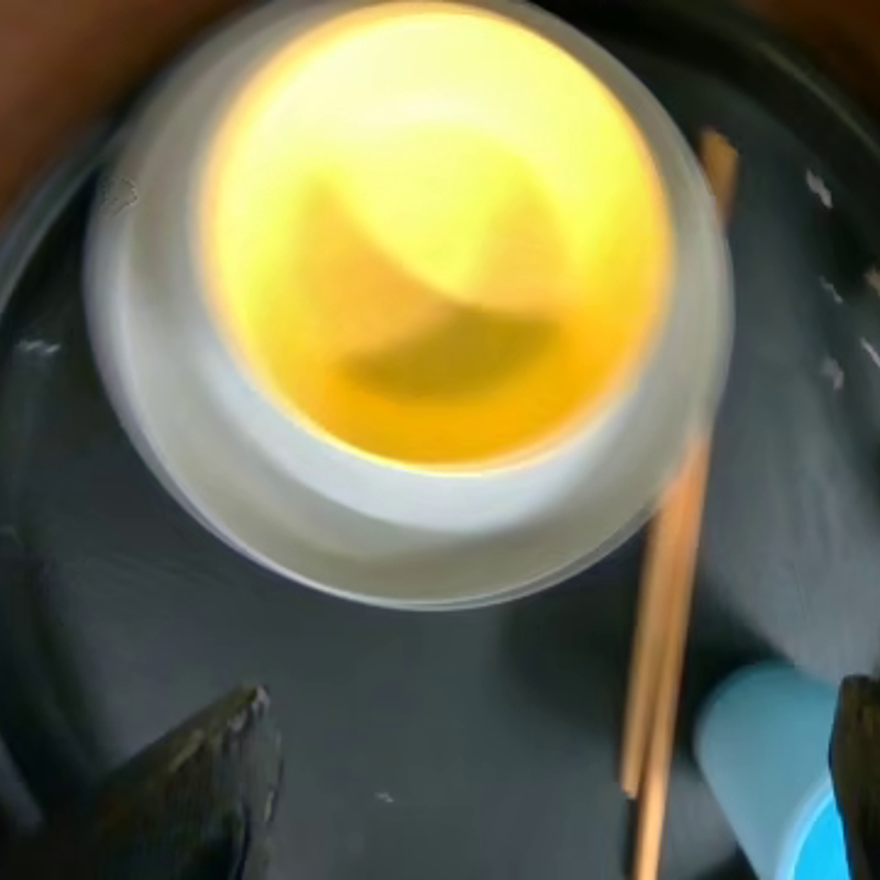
### Need the vertical delta between the gripper's pointing axis and the thin wooden stick @ (719, 160) in end-effector coordinates.
3.9 cm up

### In the camera on the hand, the cup @ (763, 724) is how much up or down from the gripper center line?
14.0 cm down

### right of the claw: the thin wooden stick @ (719, 160)? Reply YES or NO.
YES

### How far to the left or right of where the gripper is pointing is the cup @ (763, 724)?
7.2 cm right

### Which way should I jog the tool to line it up with the black tray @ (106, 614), left or right?
left

### How far in front of the end effector tip, along its axis, is the thin wooden stick @ (719, 160)?
22.4 cm

### How far ahead, along the approach direction, is the black tray from the gripper fingers?
12.7 cm

